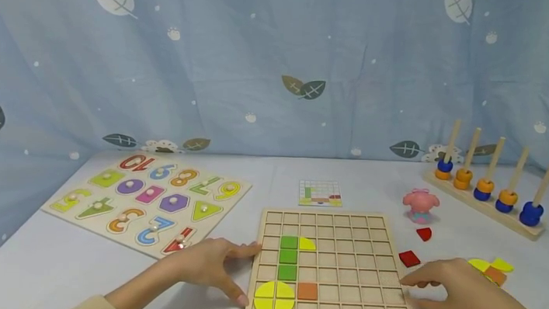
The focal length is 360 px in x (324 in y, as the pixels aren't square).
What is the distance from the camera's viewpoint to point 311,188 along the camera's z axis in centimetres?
72.0

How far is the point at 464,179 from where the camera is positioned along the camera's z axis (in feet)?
2.26

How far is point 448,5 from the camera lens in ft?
1.95

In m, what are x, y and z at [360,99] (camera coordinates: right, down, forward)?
(0.177, -0.125, 0.723)

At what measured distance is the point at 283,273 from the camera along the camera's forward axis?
21.59 inches

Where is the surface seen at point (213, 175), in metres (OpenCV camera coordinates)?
(-0.123, 0.045, 0.753)

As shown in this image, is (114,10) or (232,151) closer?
(114,10)

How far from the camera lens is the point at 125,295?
0.41 meters

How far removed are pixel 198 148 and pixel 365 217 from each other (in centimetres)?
39.4

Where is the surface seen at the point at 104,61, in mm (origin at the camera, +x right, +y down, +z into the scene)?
(-311, -190, 658)

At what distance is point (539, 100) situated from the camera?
676 millimetres

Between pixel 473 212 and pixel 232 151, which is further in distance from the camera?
pixel 232 151

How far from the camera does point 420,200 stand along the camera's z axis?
0.64 metres

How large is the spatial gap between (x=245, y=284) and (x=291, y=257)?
81mm

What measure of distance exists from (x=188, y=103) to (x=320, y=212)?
0.35 m

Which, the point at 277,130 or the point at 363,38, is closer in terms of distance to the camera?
the point at 363,38

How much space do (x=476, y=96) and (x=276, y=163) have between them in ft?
1.47

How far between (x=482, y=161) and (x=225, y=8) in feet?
2.14

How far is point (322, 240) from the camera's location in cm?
59.9

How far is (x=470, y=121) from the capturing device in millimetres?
742

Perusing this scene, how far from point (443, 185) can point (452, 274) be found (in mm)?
324
